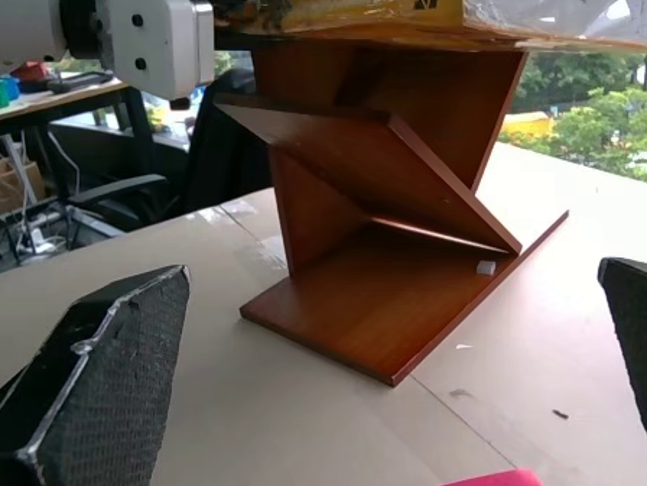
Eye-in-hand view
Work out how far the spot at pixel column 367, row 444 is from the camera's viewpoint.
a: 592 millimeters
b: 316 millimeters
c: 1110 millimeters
b
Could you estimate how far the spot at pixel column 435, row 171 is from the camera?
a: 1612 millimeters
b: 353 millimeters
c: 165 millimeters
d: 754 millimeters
b
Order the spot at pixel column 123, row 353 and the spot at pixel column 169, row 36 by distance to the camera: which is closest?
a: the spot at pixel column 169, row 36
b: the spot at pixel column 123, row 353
b
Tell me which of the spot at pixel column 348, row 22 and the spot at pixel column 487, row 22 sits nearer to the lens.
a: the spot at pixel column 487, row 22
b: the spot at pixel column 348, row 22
a
